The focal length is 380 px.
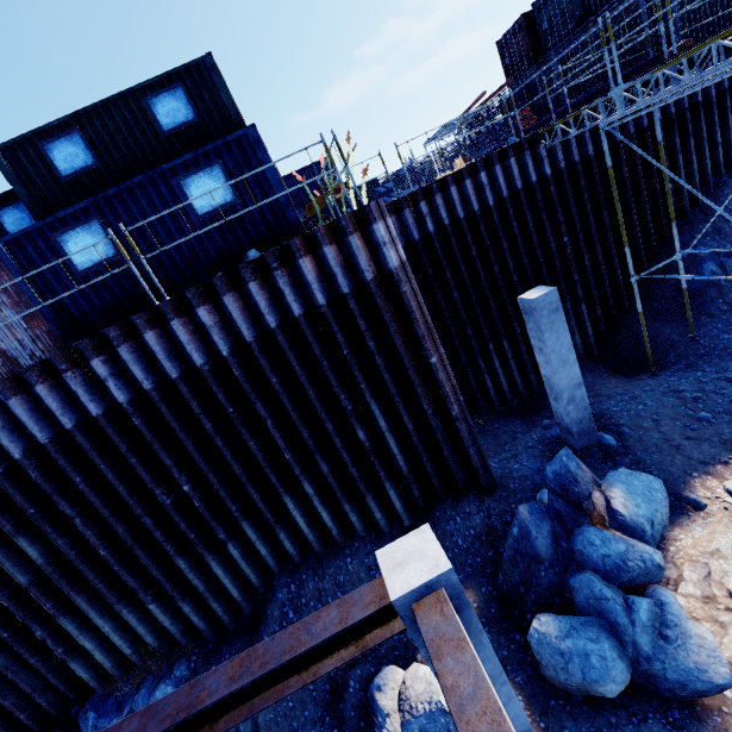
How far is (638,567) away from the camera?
5.99 m

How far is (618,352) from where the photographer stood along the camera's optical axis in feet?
43.1

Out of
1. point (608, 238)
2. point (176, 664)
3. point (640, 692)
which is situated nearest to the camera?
point (640, 692)

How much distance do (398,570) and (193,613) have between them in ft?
23.1

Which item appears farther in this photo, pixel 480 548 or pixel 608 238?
pixel 608 238

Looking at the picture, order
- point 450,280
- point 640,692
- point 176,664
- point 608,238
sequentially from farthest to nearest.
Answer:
point 608,238 → point 450,280 → point 176,664 → point 640,692

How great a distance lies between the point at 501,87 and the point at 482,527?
774 inches

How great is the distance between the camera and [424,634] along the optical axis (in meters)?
3.01

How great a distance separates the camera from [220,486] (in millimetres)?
7580

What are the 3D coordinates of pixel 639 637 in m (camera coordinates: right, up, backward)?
(3.85, -3.82, -5.33)

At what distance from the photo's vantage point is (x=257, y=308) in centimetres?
696

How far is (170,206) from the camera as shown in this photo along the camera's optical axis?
842 cm

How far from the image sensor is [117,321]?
878 cm

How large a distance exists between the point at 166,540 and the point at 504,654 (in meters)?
6.65

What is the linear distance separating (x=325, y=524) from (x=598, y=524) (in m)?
5.34

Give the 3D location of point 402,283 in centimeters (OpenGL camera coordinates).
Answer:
(71, 157, -734)

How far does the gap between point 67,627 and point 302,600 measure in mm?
4733

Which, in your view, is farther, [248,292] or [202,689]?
[248,292]

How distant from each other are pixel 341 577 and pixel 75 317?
27.0 ft

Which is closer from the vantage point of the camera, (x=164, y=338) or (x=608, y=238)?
(x=164, y=338)

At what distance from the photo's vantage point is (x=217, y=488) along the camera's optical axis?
7.57m

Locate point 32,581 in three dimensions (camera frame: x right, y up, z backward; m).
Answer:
(-6.44, -4.17, -7.31)

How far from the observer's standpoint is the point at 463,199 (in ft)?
37.1
